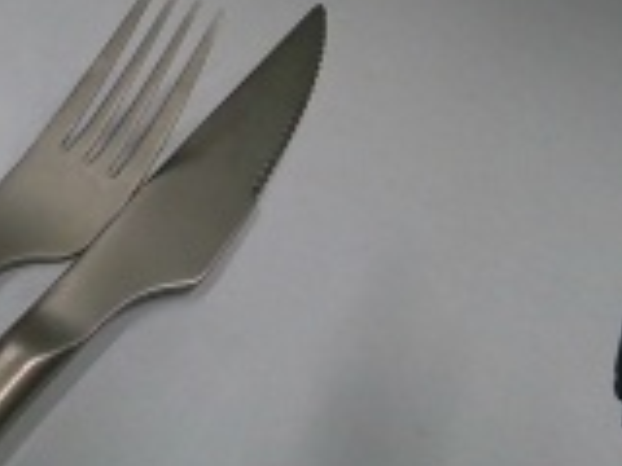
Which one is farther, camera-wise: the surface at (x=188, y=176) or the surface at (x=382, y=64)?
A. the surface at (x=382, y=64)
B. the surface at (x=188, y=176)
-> A.
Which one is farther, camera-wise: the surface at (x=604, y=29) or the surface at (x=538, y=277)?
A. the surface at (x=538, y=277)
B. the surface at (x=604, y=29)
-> B.
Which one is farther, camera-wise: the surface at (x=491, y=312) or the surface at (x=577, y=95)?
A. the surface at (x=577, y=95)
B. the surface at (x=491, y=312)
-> A.
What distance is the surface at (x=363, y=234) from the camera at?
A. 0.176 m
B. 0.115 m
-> A.
